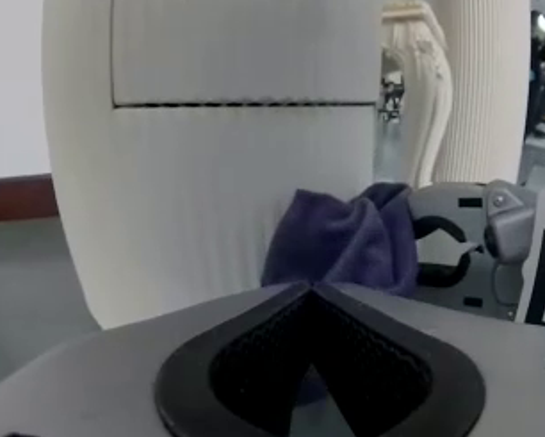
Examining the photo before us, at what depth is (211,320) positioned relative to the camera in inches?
3.45

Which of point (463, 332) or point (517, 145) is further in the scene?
point (517, 145)

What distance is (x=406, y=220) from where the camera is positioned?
7.14 inches

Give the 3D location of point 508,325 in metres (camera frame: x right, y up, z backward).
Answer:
(0.069, -0.037, -0.065)

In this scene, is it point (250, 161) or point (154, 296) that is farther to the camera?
point (154, 296)

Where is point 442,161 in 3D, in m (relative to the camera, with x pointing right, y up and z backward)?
(0.438, 0.131, -0.604)

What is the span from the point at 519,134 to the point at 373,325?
78.3 cm

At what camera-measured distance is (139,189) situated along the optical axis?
0.563 ft

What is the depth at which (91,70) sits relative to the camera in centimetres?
14.3

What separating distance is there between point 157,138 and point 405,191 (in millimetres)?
178

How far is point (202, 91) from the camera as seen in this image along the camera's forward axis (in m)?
0.144

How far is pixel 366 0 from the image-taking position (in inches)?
6.28

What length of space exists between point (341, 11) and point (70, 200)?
0.882ft

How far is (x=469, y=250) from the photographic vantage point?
0.152 meters

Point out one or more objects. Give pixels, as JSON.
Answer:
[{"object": "cloth", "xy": [342, 236]}]

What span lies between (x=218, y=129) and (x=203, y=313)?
0.107 metres

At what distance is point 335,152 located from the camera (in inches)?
7.84

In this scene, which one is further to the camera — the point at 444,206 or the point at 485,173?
the point at 485,173
